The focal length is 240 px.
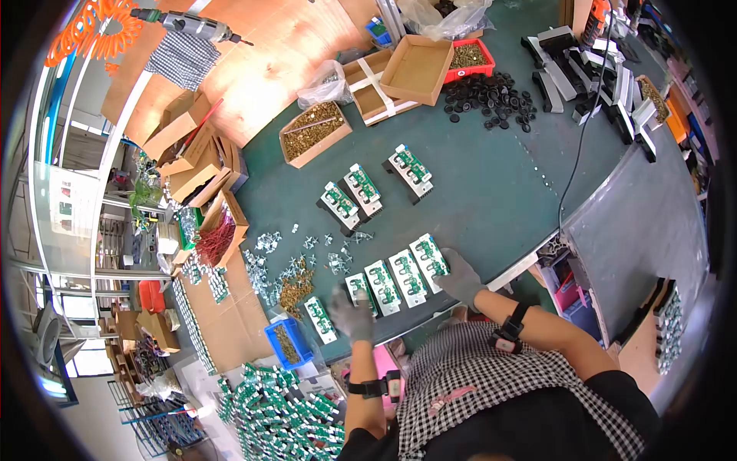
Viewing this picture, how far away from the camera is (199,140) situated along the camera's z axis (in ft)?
1.907

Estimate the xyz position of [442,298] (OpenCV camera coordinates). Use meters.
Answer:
(0.181, 0.178, 0.506)

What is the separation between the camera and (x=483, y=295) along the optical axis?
0.366 metres

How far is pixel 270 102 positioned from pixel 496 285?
0.931m

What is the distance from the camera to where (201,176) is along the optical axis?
633mm

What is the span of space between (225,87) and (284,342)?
878 mm

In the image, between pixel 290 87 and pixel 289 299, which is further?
pixel 290 87

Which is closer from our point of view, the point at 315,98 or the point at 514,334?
the point at 514,334

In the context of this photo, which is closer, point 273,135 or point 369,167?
point 369,167

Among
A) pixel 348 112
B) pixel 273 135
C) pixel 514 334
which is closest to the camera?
pixel 514 334

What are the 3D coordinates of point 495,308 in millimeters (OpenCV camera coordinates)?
(225, 151, 344)

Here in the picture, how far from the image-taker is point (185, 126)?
0.543 meters

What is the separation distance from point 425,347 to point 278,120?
2.973 ft

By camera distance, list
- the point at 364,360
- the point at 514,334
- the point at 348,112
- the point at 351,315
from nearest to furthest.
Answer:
the point at 514,334, the point at 364,360, the point at 351,315, the point at 348,112

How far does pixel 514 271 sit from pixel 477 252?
126 millimetres

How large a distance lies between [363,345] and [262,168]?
26.13 inches

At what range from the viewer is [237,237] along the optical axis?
0.667m

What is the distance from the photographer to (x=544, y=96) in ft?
1.449

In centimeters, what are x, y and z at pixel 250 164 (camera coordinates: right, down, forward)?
(-43.5, -21.6, 81.2)

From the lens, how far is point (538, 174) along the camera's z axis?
1.469 feet

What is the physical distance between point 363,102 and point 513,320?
0.606 m

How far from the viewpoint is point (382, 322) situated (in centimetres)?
52.3

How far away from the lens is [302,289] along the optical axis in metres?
0.641
